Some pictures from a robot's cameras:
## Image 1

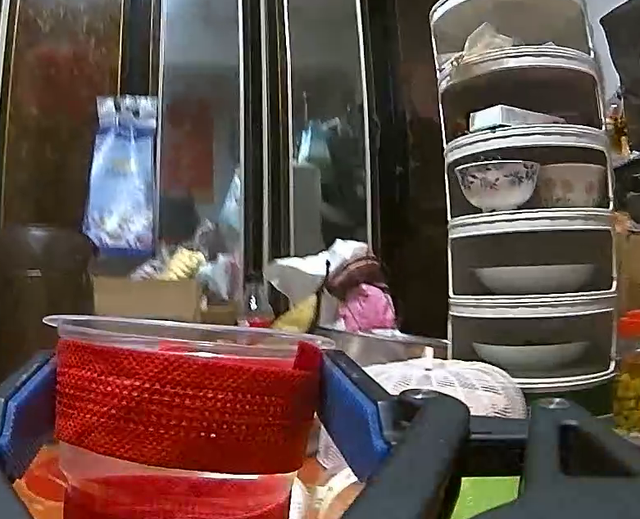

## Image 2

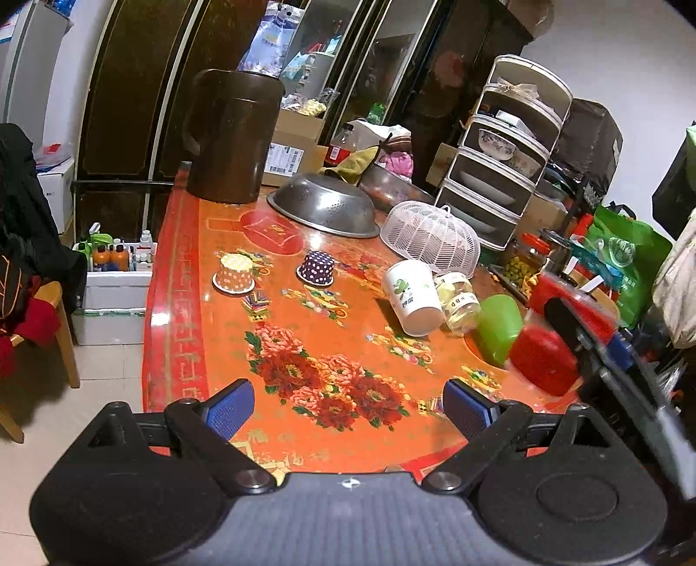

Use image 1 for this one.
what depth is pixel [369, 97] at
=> 1.52 m, roughly.
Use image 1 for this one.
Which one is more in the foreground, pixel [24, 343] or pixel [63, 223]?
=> Pixel [24, 343], by the look of it.
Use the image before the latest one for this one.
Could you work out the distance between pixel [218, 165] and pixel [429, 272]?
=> Roughly 0.60 m in a straight line.
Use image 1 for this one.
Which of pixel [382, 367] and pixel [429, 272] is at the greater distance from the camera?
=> It's pixel [429, 272].
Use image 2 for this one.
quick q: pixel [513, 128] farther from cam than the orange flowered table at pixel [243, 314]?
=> Yes
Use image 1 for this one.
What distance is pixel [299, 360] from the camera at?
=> It's about 0.12 m away.
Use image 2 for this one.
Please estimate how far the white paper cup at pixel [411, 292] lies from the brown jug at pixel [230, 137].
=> It comes to 0.44 m.
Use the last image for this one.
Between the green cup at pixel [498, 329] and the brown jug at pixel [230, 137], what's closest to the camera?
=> The green cup.
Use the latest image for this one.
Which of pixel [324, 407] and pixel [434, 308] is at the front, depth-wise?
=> Pixel [324, 407] is in front.
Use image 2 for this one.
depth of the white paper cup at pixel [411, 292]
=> Roughly 0.39 m from the viewpoint.
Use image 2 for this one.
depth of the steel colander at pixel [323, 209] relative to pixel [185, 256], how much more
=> The steel colander at pixel [323, 209] sits 0.24 m further back.
